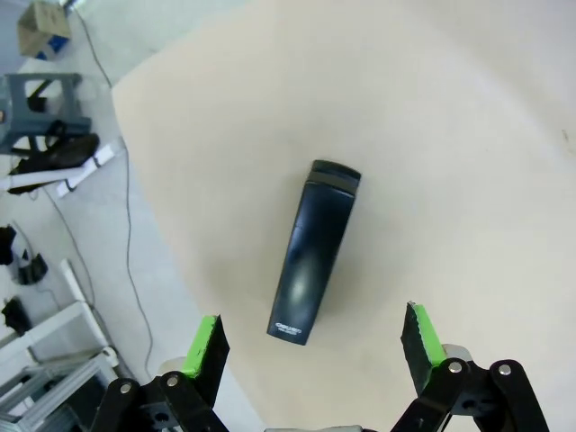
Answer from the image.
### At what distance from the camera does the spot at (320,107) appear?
0.207 metres

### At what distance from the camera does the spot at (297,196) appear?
0.222 metres

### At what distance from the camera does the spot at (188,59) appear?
0.216 metres

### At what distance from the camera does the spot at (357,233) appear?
0.219 metres

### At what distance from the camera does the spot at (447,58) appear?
0.184 metres

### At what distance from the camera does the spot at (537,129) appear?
0.179 metres

